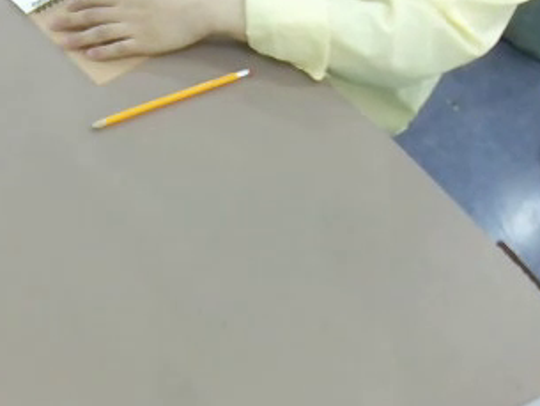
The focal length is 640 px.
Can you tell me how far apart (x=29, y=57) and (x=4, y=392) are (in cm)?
36.0

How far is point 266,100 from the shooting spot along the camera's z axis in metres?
0.67

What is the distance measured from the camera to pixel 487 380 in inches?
22.12

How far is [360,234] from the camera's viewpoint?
61.1 centimetres

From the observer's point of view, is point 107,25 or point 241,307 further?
point 107,25

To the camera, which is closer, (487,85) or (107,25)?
(107,25)

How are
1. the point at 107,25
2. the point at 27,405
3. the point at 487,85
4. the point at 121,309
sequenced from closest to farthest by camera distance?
the point at 27,405
the point at 121,309
the point at 107,25
the point at 487,85

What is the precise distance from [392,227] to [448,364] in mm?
143

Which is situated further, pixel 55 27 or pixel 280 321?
pixel 55 27

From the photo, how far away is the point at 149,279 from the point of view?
1.788 feet

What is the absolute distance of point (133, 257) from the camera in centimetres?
55.1

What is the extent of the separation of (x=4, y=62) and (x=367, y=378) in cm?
48.5

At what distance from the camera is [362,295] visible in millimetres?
579

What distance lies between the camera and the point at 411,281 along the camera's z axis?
1.961ft

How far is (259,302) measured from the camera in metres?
0.56

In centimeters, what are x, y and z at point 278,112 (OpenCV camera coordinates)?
(1.0, -9.4, 66.7)

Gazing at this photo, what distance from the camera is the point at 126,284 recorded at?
1.766 feet

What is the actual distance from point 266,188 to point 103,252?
16.7cm

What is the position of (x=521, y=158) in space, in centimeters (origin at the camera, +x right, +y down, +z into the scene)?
(81.3, -15.5, 197.3)

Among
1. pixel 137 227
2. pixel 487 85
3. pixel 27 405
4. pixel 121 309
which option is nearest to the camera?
pixel 27 405

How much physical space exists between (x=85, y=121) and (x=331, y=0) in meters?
0.29

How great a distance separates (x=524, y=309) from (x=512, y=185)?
4.596ft

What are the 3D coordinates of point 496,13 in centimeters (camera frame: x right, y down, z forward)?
(25.3, -21.2, 66.6)
